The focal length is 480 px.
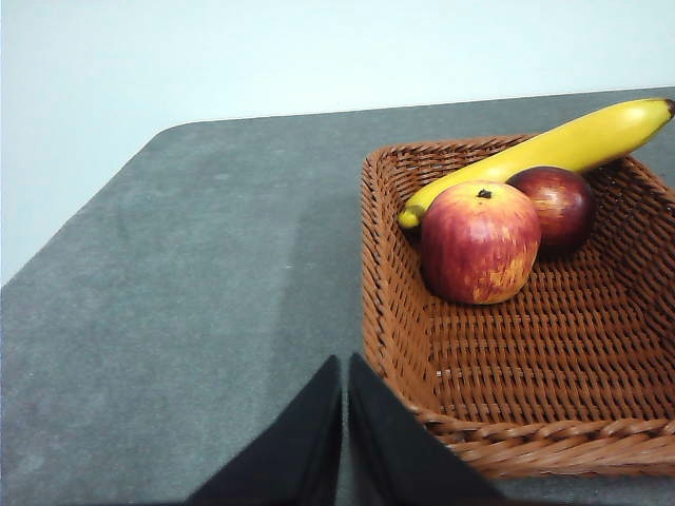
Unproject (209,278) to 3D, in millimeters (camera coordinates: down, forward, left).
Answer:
(19, 364, 103)

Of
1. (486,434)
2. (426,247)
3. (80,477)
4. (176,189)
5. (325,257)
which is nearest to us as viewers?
(486,434)

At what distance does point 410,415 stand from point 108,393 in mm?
243

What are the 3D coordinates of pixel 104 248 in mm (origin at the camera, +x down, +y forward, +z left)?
(-5, 415, 208)

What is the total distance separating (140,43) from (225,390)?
0.564 metres

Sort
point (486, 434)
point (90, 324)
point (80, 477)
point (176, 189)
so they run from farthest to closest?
1. point (176, 189)
2. point (90, 324)
3. point (80, 477)
4. point (486, 434)

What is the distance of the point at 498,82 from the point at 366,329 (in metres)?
0.563

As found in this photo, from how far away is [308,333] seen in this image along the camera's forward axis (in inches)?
11.98

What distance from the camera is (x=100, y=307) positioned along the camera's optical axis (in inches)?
13.59

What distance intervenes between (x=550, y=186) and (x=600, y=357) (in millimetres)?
110

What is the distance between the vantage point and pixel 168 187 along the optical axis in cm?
52.1

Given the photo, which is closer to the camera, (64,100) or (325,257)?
(325,257)

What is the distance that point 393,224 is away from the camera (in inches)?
12.62

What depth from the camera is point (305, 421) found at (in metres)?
0.088

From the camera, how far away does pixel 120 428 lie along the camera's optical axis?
25.5 cm

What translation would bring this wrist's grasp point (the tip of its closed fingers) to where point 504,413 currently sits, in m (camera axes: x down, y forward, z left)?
(0.049, 0.112, -0.077)

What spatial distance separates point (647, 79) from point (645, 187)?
0.464 meters

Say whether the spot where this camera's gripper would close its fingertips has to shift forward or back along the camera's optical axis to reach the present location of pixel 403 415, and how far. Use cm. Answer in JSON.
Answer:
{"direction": "back", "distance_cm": 3.4}

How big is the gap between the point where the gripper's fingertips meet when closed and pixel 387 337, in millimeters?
89

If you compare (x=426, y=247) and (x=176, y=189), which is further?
(x=176, y=189)

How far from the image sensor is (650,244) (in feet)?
0.984

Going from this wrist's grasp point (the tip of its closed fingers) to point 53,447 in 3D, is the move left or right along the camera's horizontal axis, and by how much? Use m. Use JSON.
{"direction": "left", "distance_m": 0.152}

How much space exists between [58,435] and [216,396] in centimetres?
8.2

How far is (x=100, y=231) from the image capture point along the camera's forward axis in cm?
44.2

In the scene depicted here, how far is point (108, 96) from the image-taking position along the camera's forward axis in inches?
26.95

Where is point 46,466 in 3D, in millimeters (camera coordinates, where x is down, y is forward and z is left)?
(106, 238, 148)

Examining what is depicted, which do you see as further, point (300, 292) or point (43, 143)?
point (43, 143)
